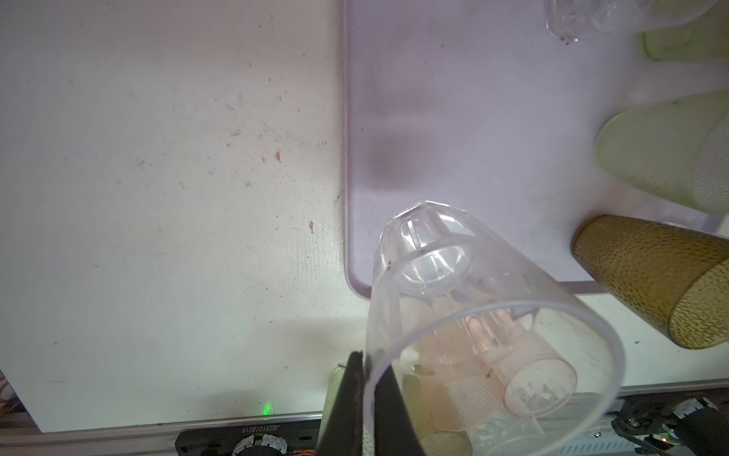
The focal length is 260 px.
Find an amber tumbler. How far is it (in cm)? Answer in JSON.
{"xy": [661, 266], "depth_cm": 17.9}
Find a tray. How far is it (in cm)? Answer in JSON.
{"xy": [479, 105], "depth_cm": 20.6}
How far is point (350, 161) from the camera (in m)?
0.212
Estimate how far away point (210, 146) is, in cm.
20.3
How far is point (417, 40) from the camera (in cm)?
18.7
